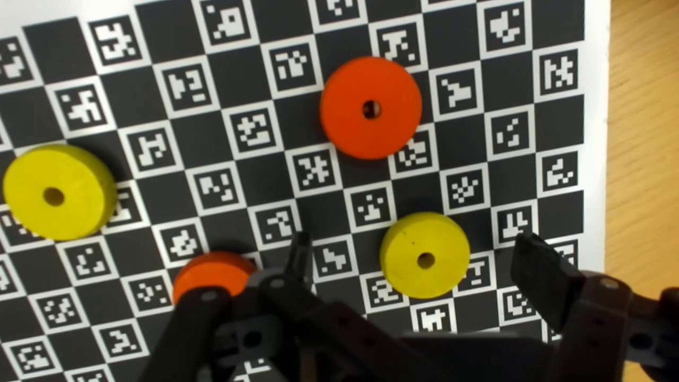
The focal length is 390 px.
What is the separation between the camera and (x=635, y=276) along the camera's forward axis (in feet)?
0.618

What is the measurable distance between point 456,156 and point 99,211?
0.139 meters

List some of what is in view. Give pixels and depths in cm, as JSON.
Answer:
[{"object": "yellow block", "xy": [417, 244], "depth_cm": 15.7}]

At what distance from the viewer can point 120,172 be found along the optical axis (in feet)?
0.498

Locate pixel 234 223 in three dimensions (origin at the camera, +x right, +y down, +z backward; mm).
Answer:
(-44, 12, -160)

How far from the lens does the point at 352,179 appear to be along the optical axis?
0.158 m

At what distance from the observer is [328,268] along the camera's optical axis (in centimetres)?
16.9

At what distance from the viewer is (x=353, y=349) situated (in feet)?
0.270

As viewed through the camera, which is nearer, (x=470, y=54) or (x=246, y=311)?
(x=246, y=311)

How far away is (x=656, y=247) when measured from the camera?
18.5 centimetres

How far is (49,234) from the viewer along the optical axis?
0.482 ft

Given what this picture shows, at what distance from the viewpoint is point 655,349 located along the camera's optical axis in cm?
11.2

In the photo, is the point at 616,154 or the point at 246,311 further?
the point at 616,154

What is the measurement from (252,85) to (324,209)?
5.6 centimetres

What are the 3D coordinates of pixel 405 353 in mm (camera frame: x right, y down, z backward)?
(13, 32, -79)

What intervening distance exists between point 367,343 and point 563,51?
0.133 metres

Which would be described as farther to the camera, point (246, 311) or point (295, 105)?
point (295, 105)

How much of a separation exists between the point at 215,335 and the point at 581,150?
0.153 m
